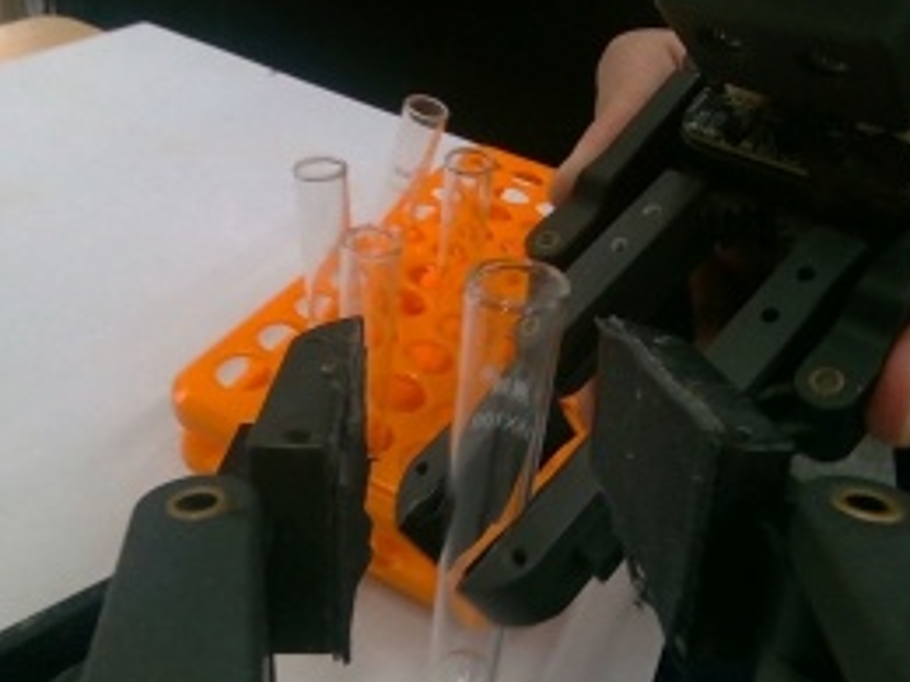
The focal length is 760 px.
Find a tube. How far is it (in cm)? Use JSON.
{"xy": [516, 292], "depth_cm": 11.8}
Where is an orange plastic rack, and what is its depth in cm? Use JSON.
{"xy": [222, 379], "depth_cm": 24.4}
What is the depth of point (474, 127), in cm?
115.2
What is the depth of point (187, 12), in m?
1.36
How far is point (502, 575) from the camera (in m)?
0.13
